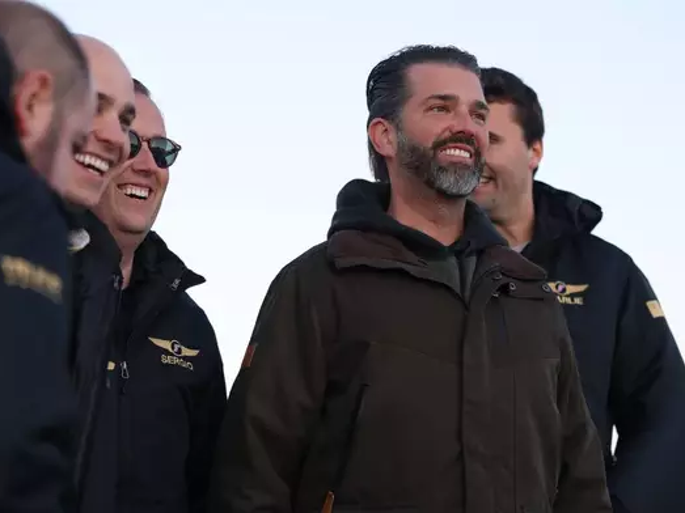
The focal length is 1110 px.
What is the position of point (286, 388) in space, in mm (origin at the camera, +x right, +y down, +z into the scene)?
(-247, 577, 4872)

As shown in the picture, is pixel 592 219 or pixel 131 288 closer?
pixel 131 288

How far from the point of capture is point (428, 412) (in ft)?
15.4

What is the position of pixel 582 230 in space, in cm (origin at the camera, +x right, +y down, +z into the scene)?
(143, -15, 657)

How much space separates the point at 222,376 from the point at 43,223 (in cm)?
316

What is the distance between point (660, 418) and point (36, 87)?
418 centimetres

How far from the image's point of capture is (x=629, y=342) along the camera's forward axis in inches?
245

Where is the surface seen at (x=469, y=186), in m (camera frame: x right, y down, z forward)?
(0.63, -0.35, 5.50)

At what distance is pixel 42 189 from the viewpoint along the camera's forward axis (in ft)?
8.62

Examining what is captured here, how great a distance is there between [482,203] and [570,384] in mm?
1836

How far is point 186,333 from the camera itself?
5.52 m

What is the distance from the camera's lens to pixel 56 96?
3.11 metres

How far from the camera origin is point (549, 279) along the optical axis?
634 cm

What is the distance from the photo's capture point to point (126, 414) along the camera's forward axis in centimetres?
498

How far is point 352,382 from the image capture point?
4.77 metres

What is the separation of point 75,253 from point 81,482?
786mm

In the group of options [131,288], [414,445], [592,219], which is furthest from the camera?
[592,219]

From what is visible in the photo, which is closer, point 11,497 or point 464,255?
point 11,497

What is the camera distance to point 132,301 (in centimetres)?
544

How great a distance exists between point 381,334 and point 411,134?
1356 mm

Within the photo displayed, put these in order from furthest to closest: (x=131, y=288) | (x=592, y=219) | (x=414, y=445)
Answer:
(x=592, y=219), (x=131, y=288), (x=414, y=445)

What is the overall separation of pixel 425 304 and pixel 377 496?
2.86 ft

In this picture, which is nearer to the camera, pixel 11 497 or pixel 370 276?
pixel 11 497
